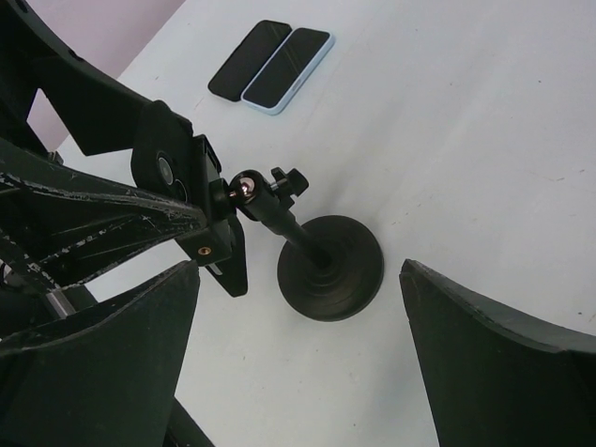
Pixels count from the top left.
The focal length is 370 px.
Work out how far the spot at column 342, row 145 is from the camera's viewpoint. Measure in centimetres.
It's roughly 44.7 cm from the lens.
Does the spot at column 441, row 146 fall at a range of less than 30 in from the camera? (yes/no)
yes
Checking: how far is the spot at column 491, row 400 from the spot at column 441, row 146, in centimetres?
36.1 cm or so.
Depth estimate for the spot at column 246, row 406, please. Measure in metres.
Estimated at 0.361 m.
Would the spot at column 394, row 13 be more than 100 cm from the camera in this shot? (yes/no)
no
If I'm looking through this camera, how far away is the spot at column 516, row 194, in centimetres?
Somewhere near 34.6 cm.
